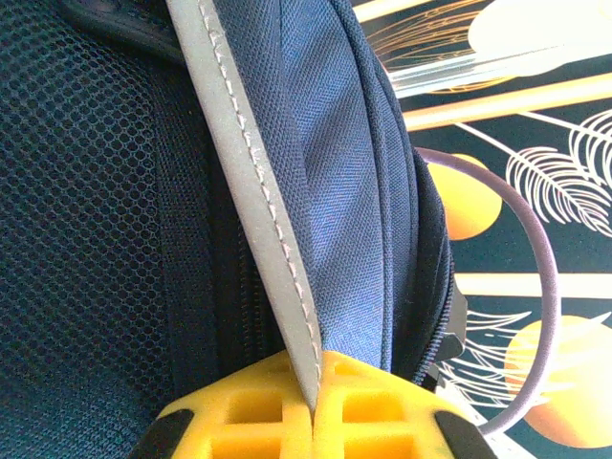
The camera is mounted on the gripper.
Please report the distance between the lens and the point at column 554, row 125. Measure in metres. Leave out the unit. 0.695
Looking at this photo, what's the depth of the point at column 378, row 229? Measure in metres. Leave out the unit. 0.118
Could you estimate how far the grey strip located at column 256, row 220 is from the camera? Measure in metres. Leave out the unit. 0.073
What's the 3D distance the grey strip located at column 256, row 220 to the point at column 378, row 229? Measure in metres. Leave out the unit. 0.056
